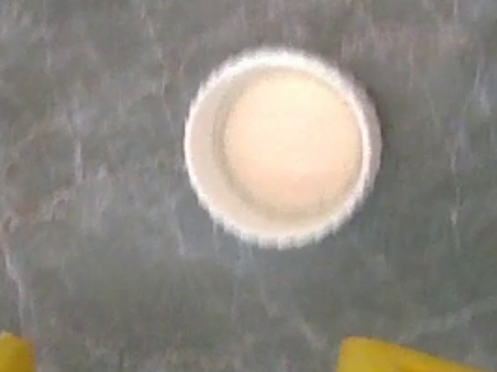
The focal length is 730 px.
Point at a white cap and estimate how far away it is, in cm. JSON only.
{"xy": [281, 131], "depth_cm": 16.9}
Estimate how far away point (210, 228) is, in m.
0.180
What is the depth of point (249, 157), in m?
0.172
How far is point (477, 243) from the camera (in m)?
0.154
